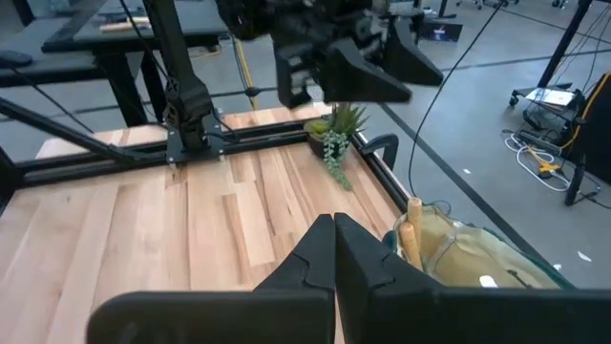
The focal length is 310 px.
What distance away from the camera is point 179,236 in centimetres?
53.9

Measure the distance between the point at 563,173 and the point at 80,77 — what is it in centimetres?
263.3

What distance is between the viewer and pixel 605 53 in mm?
3309

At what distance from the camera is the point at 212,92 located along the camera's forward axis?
9.302ft

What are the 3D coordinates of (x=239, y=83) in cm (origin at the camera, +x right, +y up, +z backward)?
(-61.1, 86.7, -297.2)

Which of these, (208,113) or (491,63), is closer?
(208,113)

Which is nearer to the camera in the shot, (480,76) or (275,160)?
(275,160)

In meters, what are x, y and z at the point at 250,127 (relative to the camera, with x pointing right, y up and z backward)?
(-0.129, 0.115, -0.768)

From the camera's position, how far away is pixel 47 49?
3.346 feet

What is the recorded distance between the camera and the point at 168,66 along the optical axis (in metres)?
0.577

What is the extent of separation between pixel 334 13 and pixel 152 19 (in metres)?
0.388

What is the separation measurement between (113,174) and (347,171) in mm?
509

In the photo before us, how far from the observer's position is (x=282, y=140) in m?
0.743

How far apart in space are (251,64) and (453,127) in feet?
7.102

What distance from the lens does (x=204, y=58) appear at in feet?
11.355

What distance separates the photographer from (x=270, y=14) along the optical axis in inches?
14.31

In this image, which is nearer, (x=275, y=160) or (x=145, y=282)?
(x=145, y=282)
